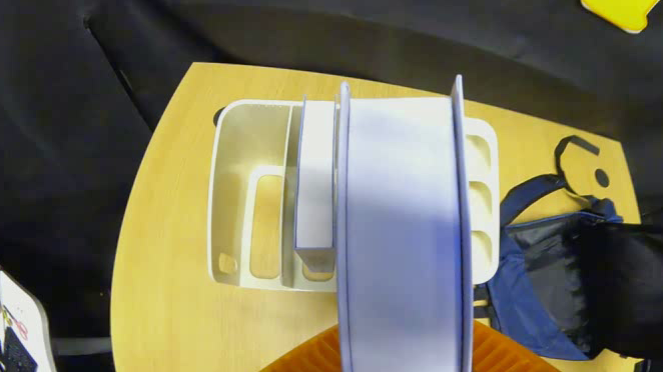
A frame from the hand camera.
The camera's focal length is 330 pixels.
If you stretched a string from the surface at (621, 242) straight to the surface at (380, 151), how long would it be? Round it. About 48 cm
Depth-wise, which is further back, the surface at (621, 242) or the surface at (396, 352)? The surface at (621, 242)
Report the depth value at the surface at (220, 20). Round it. About 46 cm
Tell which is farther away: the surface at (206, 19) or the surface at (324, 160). The surface at (206, 19)
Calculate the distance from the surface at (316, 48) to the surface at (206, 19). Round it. About 22 cm
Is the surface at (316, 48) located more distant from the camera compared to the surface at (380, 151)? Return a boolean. True
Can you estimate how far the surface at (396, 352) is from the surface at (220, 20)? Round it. About 58 cm
